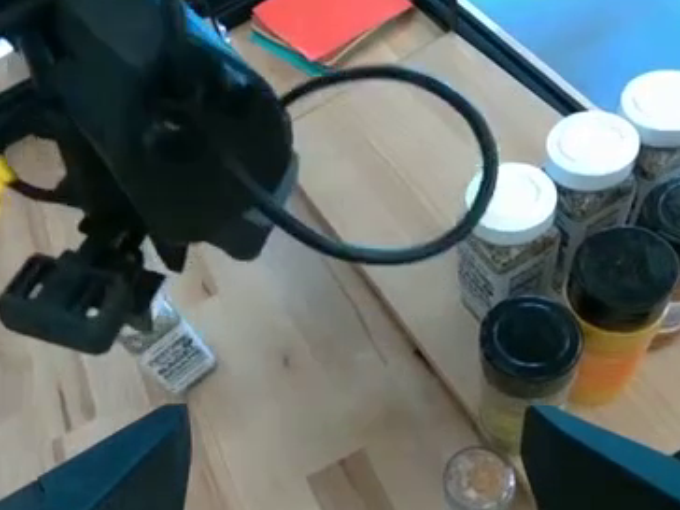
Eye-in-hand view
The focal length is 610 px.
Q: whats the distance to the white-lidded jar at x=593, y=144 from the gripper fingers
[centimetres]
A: approx. 26.7 cm
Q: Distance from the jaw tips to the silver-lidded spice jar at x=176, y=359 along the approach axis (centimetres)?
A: approx. 31.1 cm
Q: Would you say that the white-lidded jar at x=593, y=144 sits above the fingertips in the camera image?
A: yep
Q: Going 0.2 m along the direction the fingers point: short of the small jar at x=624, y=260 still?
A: nope
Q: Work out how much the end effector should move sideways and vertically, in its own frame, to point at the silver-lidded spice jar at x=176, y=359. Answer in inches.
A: 4.1 in to the left, then 4.9 in down
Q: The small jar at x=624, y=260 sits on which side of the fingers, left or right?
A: right
